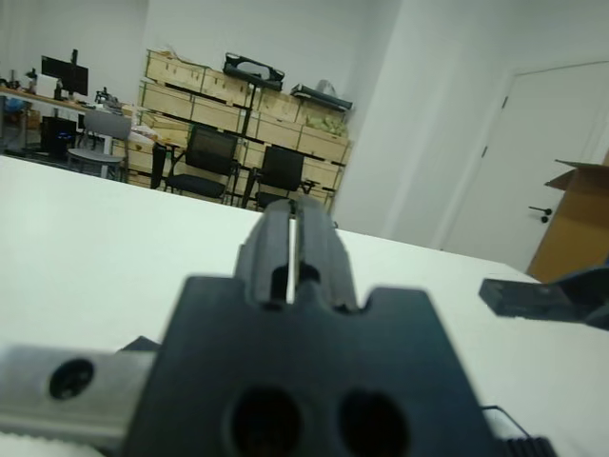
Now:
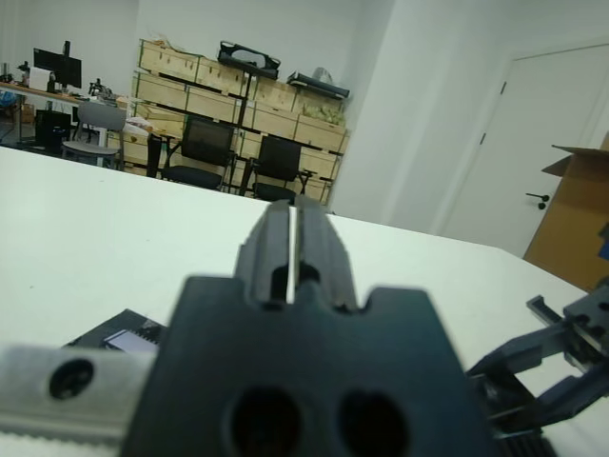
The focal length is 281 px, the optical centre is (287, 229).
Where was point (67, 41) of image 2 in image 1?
[74, 49]
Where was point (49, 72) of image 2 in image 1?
[56, 80]
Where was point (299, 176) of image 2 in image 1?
[301, 186]
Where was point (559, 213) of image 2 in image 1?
[563, 227]
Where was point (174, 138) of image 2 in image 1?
[179, 147]
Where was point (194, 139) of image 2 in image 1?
[198, 148]
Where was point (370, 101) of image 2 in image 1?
[373, 113]
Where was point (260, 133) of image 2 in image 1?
[263, 143]
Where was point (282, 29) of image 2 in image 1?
[286, 42]
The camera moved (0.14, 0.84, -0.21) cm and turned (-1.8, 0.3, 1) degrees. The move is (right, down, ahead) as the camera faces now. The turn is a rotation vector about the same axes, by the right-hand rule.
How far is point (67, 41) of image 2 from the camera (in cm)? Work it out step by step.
In image 1: (74, 49)
Lens distortion: too large to triangulate
Depth ~ 292.6 cm
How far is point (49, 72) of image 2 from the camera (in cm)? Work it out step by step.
In image 1: (56, 80)
Lens distortion: too large to triangulate
Depth ~ 264.0 cm
